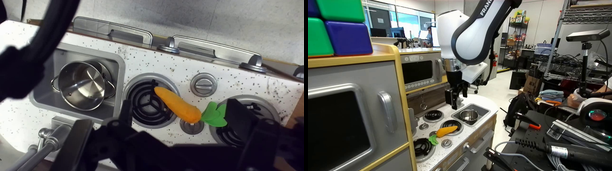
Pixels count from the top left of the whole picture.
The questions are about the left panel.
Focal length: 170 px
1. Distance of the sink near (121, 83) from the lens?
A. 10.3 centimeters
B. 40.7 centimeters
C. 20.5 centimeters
B.
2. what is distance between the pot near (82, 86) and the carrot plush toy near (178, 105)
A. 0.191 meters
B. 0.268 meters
B.
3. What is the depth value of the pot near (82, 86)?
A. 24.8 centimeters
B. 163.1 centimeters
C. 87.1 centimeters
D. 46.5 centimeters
D.
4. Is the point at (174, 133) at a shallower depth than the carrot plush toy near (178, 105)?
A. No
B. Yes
A.
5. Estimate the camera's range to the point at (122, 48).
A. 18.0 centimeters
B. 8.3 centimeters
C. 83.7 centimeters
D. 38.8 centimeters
D.
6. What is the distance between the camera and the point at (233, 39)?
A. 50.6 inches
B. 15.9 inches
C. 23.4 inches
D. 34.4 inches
D.
